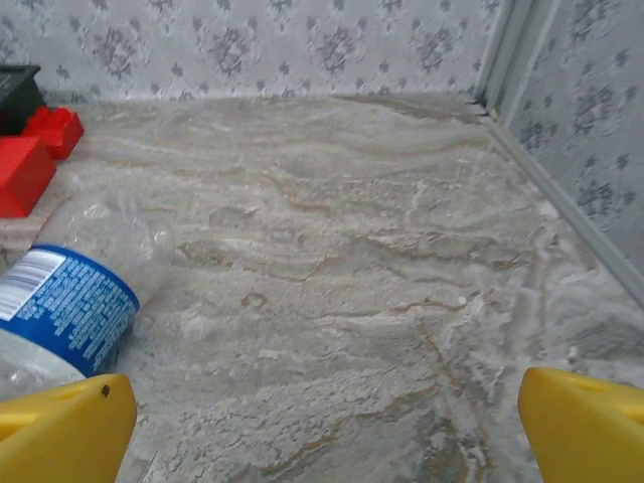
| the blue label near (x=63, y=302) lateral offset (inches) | 4.3 left |
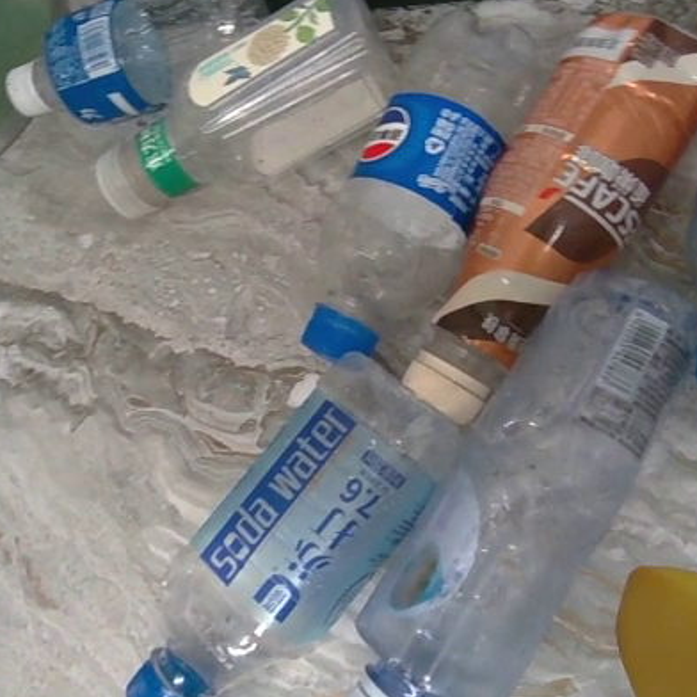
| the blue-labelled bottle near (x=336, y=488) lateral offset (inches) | 0.9 right |
